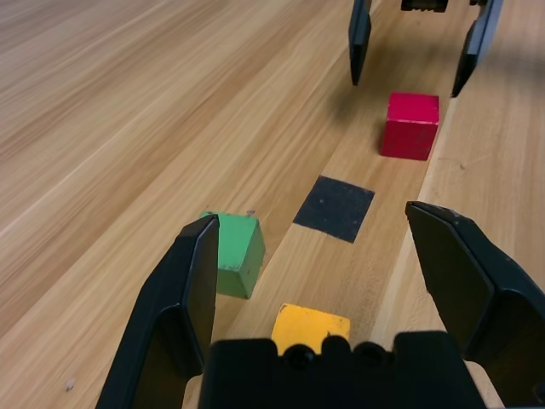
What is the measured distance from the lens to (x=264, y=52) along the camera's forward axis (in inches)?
17.12

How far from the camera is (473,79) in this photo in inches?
14.11

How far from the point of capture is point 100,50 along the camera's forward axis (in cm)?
47.5

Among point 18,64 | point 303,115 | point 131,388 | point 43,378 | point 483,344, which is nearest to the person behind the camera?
point 131,388

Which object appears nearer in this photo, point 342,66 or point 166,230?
point 166,230

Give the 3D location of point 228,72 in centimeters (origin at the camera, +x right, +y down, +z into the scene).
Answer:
(-5.4, -16.5, 41.2)

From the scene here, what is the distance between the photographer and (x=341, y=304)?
21.9 centimetres

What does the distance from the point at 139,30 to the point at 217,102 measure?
0.24 metres

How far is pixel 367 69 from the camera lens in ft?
1.27

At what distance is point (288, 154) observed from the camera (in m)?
0.31

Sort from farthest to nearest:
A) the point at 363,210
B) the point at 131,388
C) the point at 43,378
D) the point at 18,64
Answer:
the point at 18,64 → the point at 363,210 → the point at 43,378 → the point at 131,388

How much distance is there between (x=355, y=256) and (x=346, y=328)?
7.9 centimetres

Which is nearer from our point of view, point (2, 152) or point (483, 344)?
point (483, 344)

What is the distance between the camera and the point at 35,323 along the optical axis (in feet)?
0.75

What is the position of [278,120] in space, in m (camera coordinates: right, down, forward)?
(0.007, -0.088, 0.346)

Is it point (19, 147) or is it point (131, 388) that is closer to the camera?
point (131, 388)

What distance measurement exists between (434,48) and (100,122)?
0.40m

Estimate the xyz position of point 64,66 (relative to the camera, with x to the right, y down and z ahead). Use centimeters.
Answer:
(-28.5, -19.2, 45.6)

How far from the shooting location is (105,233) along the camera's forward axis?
275 mm

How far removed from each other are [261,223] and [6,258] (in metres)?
0.21

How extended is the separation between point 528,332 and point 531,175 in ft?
0.85

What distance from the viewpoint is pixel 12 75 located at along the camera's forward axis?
0.45 m

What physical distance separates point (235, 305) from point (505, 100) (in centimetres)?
32.8
